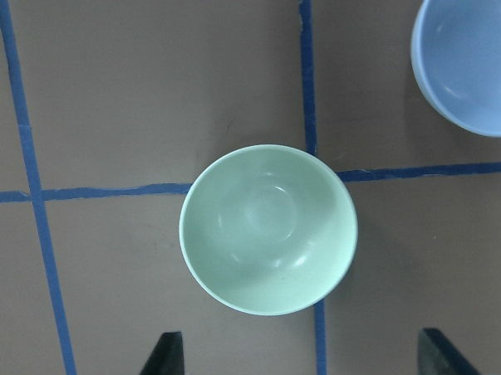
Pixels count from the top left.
Question: Gripper aimed at the green bowl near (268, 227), within 30 mm? Return a boolean.
Answer: true

Question: Estimate how much forward motion is left before the fingertips draw level with the green bowl. In mm, please.
Answer: 186 mm

